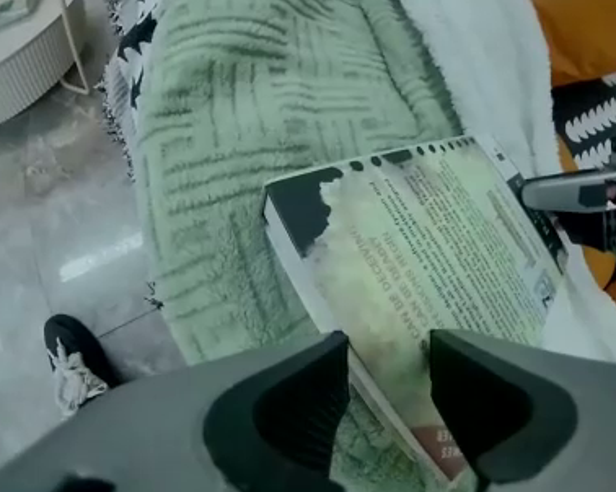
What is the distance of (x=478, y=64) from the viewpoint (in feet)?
0.637

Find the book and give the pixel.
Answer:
(429, 240)

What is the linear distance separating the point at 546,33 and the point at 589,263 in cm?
36.9

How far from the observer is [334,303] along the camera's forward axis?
0.102 meters

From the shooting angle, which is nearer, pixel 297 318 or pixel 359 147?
pixel 297 318

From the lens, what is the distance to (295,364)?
0.072m

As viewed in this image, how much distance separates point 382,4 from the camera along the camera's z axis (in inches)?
8.83

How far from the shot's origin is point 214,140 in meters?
0.168

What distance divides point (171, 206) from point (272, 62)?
0.454 feet

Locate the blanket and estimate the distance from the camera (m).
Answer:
(276, 46), 0.179 m

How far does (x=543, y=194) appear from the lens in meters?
0.145

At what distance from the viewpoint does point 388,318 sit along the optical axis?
0.102 metres

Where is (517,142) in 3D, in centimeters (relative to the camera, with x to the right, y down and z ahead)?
(24.7, -12.5, 20.7)

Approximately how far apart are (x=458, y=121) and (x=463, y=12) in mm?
145

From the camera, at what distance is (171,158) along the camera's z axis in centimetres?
16.7

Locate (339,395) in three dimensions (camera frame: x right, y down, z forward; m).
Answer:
(0.010, 0.059, 0.092)

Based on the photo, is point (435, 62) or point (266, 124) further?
point (435, 62)

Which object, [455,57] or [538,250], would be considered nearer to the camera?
[538,250]

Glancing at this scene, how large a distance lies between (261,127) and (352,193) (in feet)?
0.320
